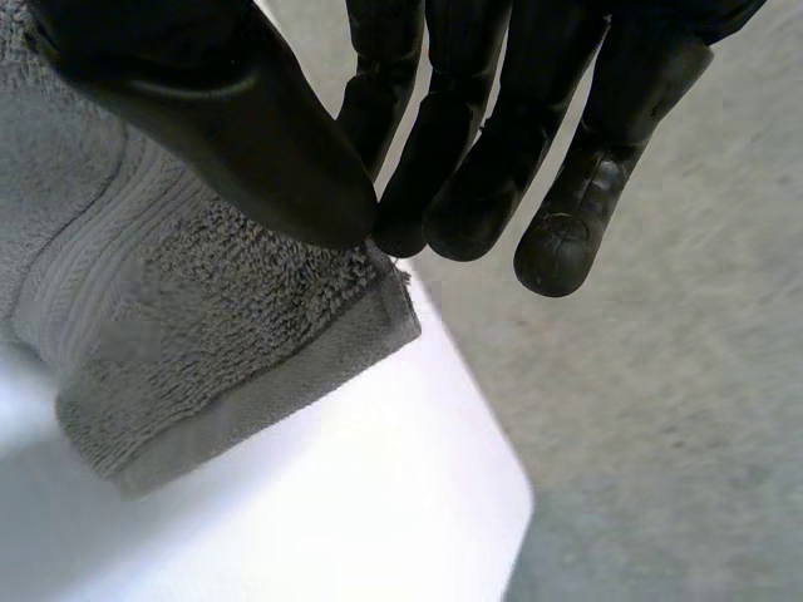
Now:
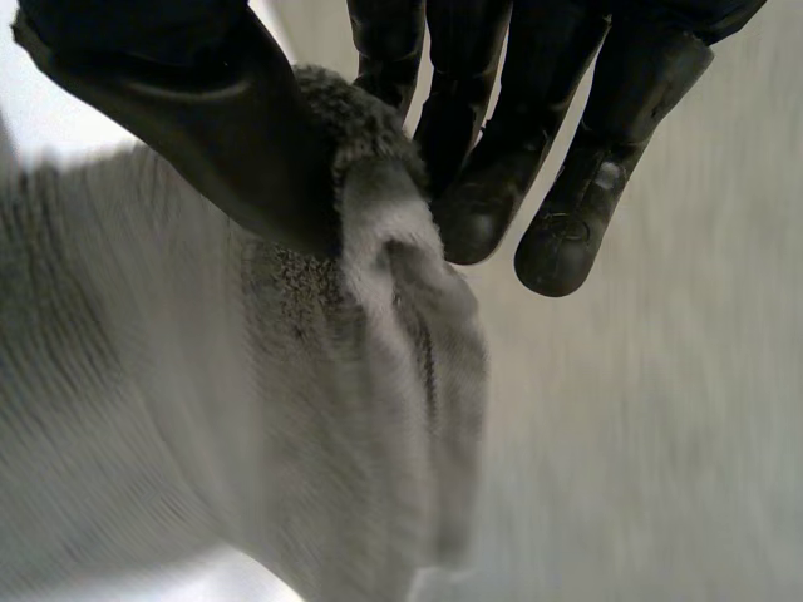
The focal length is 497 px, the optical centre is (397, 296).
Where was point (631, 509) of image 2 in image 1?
[696, 521]
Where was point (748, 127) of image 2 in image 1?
[741, 168]
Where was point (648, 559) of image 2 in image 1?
[722, 571]
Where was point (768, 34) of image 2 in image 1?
[742, 93]
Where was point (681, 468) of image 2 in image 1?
[738, 478]
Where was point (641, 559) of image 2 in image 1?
[715, 571]
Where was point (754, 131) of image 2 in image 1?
[747, 171]
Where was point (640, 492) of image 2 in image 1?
[702, 503]
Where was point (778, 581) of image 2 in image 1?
out of view
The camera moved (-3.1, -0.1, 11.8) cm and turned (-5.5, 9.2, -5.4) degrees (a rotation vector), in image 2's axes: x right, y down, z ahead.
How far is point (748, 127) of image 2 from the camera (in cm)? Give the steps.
In image 1: (741, 168)
Lens distortion: small
Corrected for the turn = (741, 168) rotated by (5.5, -9.2, 5.4) degrees = (652, 158)
Shift in x = 652 - 748 = -96 px
Pixels from centre = 652 - 397 = 255 px
Depth = (focal length · move right - pixels from centre · move ahead) / shift = (497 · (-3.1) - 255 · 11.8) / (-96) = (-1540.7 - 3009) / (-96) = -4549.7 / (-96) = 47.4 cm
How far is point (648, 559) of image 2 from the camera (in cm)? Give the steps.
In image 1: (722, 571)
Lens distortion: small
Corrected for the turn = (722, 571) rotated by (5.5, -9.2, 5.4) degrees = (585, 515)
Shift in x = 585 - 648 = -63 px
Pixels from centre = 585 - 397 = 188 px
Depth = (focal length · move right - pixels from centre · move ahead) / shift = (497 · (-3.1) - 188 · 11.8) / (-63) = (-1540.7 - 2218.4) / (-63) = -3759.1 / (-63) = 59.7 cm
